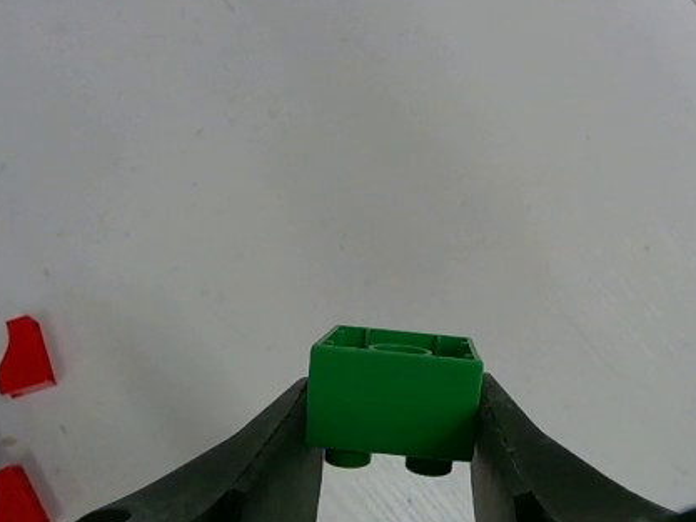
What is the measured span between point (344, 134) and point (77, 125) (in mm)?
135

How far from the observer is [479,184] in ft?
1.226

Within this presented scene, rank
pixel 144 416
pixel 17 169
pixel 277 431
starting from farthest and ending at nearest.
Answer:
pixel 17 169 > pixel 144 416 > pixel 277 431

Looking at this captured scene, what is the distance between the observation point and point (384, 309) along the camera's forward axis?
34.4 cm

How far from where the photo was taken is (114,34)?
36.9 cm

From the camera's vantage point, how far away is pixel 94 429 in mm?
309

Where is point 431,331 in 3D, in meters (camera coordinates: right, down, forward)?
(0.044, 0.037, 0.344)

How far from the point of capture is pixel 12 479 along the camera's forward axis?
0.938 ft

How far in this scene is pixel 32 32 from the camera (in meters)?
0.363

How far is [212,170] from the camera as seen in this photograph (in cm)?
35.4

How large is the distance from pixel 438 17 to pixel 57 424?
0.997ft

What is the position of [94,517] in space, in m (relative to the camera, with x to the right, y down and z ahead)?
(-0.029, 0.030, 0.078)

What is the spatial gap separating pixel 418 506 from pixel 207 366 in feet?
0.404

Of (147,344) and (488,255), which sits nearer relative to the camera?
(147,344)

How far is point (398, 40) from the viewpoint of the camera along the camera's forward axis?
394 millimetres

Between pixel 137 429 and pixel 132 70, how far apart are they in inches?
7.29

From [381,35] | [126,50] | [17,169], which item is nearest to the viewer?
[17,169]

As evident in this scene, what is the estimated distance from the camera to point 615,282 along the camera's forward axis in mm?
367

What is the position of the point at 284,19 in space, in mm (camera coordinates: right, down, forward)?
(-35, -136, 387)

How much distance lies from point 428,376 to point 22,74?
1.040 ft

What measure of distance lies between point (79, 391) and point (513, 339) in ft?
0.707

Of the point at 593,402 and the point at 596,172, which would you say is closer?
the point at 593,402

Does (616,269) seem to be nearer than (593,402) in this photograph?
No
